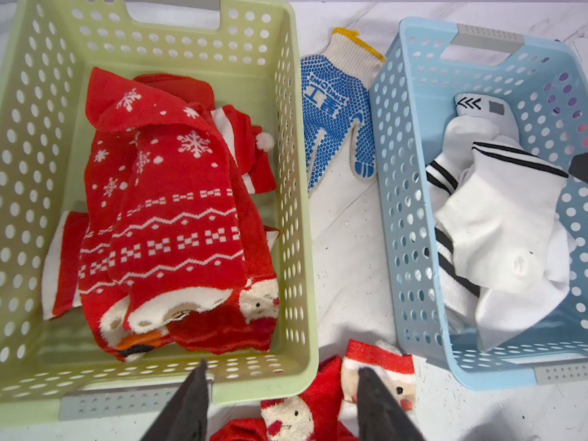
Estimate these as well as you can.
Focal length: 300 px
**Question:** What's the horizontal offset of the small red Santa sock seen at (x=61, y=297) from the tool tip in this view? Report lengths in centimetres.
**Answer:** The off-center distance of the small red Santa sock seen at (x=61, y=297) from the gripper centerline is 16.3 cm left.

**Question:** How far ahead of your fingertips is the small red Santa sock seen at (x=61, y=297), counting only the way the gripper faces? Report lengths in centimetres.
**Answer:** For the fingertips to be even with the small red Santa sock seen at (x=61, y=297), the arm must advance 10.8 cm.

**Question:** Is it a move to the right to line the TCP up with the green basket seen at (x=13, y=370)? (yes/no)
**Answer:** no

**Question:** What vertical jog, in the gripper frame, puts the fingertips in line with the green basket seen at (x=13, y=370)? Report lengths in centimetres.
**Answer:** The up/down offset of the green basket seen at (x=13, y=370) from the tool axis, in the gripper frame, is 9.3 cm down.

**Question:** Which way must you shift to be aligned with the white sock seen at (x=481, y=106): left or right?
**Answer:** With respect to the fingers, the white sock seen at (x=481, y=106) is located on the right.

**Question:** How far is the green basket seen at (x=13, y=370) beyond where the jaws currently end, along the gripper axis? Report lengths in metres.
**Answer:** Depth-wise, along the approach, the green basket seen at (x=13, y=370) lies in front of the fingers by 0.076 m.

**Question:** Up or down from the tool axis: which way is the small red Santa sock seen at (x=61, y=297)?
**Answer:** For pointing at the small red Santa sock seen at (x=61, y=297), the required vertical shift in the gripper frame is down.

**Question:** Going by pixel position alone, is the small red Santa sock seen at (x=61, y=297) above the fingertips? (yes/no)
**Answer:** Yes.

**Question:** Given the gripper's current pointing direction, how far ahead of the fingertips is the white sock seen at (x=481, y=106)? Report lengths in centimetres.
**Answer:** The approach-axis offset between the TCP and the white sock seen at (x=481, y=106) is 31.4 cm.

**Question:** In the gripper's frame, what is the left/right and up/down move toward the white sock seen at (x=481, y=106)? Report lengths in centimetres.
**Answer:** The sideways and vertical offset from the gripper's axis to the white sock seen at (x=481, y=106) is 23.2 cm right and 3.2 cm up.

